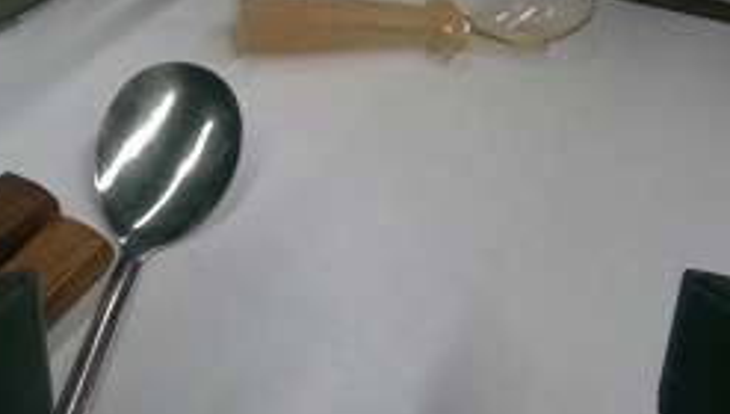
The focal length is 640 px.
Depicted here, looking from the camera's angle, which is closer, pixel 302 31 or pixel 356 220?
pixel 356 220

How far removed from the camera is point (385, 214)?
17.8cm

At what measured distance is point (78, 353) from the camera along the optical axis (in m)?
0.131

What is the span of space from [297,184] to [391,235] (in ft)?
0.097

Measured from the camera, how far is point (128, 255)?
0.488 ft

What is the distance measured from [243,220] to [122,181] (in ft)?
0.105

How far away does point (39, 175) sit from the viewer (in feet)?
0.527

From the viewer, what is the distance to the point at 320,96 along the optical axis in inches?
8.07

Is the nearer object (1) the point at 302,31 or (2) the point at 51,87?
(2) the point at 51,87

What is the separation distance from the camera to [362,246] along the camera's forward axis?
6.62 inches

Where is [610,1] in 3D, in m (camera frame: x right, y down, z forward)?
(0.101, -0.085, 0.284)

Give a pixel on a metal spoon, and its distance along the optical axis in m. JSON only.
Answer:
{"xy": [164, 152], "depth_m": 0.157}

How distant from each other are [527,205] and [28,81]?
15.1 centimetres

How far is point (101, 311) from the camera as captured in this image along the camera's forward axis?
138mm

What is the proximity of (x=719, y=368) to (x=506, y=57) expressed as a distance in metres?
0.177

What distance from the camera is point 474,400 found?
146mm

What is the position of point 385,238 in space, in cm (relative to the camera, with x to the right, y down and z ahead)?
(0.5, 0.8, 17.2)

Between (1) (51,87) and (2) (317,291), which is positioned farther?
(1) (51,87)
